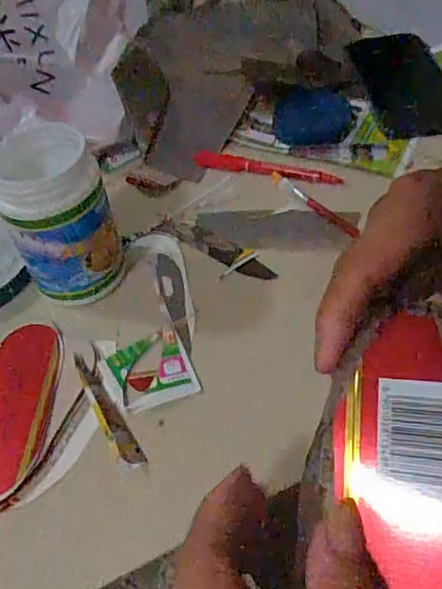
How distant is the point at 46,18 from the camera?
566mm

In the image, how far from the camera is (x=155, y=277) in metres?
0.40

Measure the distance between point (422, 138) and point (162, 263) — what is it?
25.4 centimetres

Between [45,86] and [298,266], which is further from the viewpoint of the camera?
[45,86]

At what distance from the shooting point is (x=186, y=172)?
0.48 m

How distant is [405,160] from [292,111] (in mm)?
118

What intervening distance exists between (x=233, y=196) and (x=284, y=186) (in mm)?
43

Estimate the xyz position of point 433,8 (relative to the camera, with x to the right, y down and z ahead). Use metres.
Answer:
(0.263, -0.357, 0.701)

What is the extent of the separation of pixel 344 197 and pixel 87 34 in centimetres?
31.8

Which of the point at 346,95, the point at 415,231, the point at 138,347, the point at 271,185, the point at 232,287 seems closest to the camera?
the point at 415,231

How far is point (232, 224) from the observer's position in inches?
17.30

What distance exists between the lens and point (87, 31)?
547 mm

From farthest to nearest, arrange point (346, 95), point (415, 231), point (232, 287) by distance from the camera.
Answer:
point (346, 95)
point (232, 287)
point (415, 231)

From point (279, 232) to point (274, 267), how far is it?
36 mm

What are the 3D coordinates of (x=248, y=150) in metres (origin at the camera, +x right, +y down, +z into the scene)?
(0.024, -0.130, 0.493)

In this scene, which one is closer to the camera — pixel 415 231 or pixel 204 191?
pixel 415 231

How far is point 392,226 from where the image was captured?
24.3 centimetres

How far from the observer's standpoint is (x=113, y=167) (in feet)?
1.61

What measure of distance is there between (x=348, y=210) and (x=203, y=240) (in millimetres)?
118

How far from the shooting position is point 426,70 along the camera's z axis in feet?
1.77

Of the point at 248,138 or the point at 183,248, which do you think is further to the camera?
the point at 248,138

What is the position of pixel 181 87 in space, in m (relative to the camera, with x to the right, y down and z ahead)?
(-0.040, -0.208, 0.544)

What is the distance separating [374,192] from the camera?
1.481 feet
